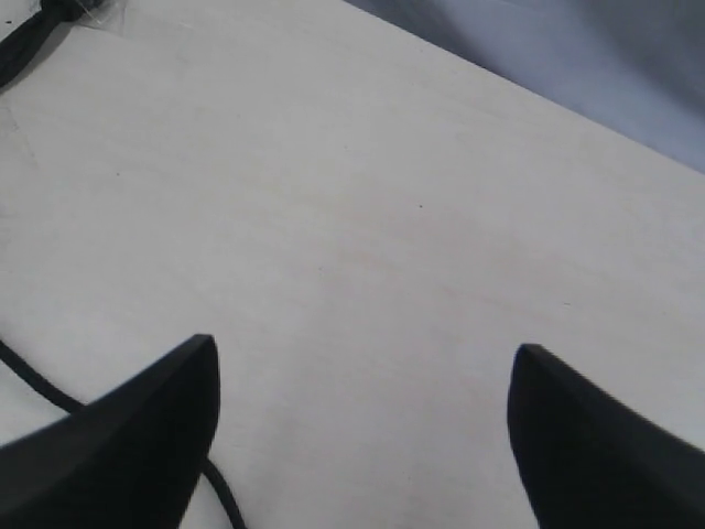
Between the point at (86, 93) and the point at (542, 272), the object deeper in the scene is the point at (542, 272).
Between the point at (214, 311) and the point at (574, 346), the object deeper in the scene is the point at (574, 346).
The distance from the camera to the point at (533, 223) is 0.437m.
Along the camera's viewing axis, the point at (369, 132) is 0.421m out.
The depth of the point at (508, 116) is 0.475m.
The estimated distance from the point at (369, 132) to the point at (214, 311) is 0.183m.
